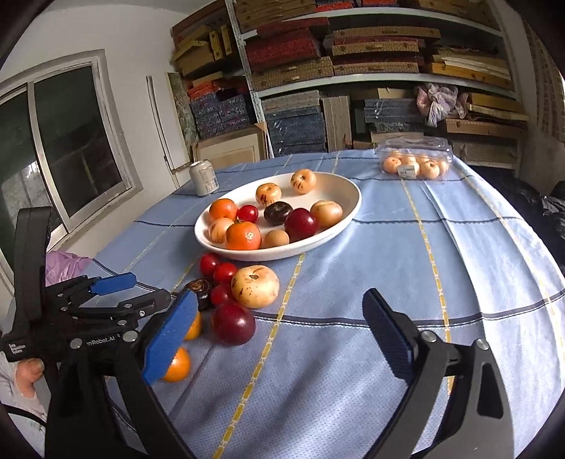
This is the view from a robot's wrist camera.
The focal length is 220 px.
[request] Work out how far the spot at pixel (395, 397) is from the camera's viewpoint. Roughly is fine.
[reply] around 10 centimetres
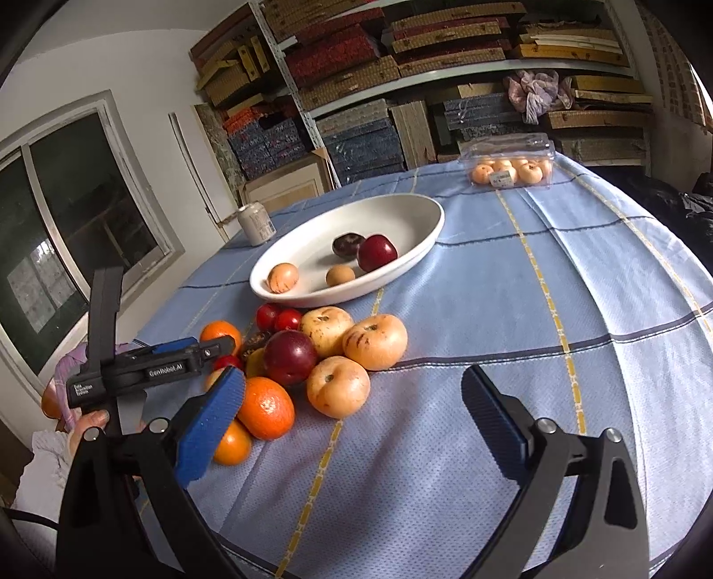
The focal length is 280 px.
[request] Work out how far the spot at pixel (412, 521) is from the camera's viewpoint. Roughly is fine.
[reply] around 10 centimetres
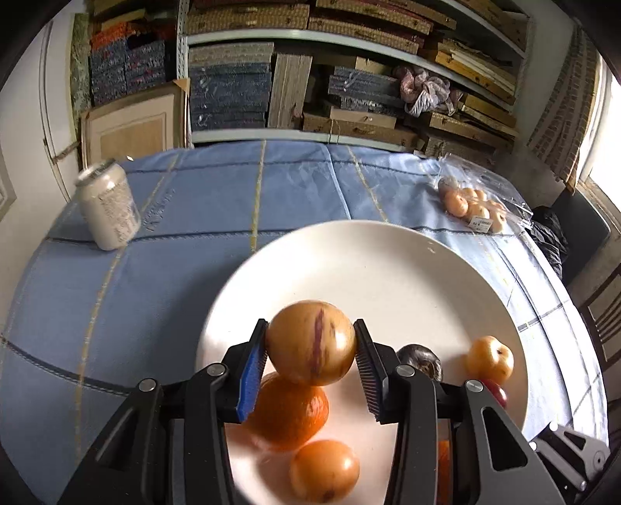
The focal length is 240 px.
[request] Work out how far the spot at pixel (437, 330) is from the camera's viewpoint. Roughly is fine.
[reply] around 18 centimetres
